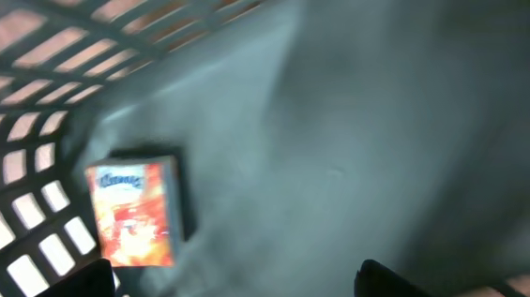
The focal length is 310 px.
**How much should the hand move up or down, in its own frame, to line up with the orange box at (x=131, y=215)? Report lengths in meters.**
down: 0.042 metres

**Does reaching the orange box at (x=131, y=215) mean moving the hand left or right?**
left

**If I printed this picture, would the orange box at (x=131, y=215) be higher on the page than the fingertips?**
yes

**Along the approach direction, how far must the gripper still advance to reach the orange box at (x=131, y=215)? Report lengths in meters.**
0.094 metres

